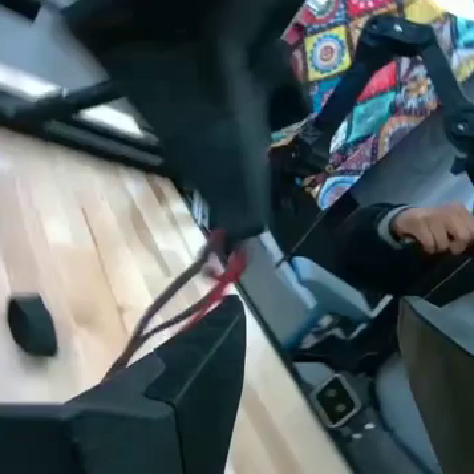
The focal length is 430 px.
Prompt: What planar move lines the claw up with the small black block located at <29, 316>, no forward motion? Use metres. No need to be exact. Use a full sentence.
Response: Before approaching the small black block located at <29, 316>, the arm must first move 0.20 metres left and 0.10 metres down.

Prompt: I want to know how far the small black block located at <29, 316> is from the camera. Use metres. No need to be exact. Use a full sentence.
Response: The photo places the small black block located at <29, 316> at a depth of 0.31 metres.

